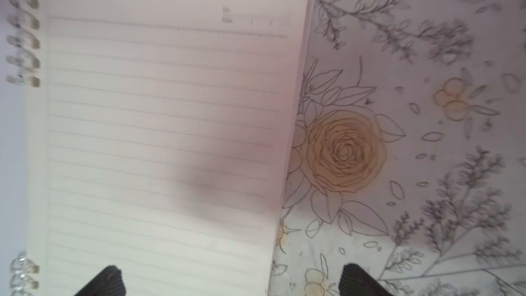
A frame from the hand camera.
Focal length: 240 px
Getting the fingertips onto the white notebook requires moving 41 millimeters left, 47 millimeters up and 64 millimeters forward.
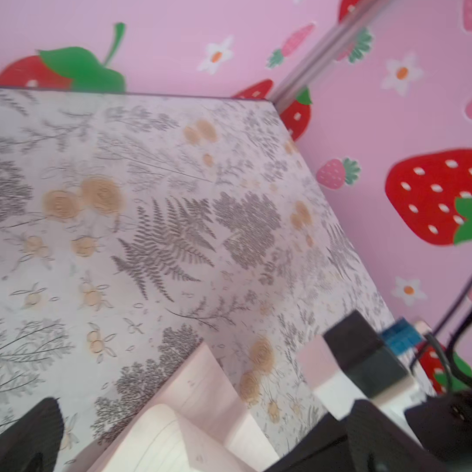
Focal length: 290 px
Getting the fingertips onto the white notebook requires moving 15 millimeters left, 144 millimeters down and 72 millimeters forward.
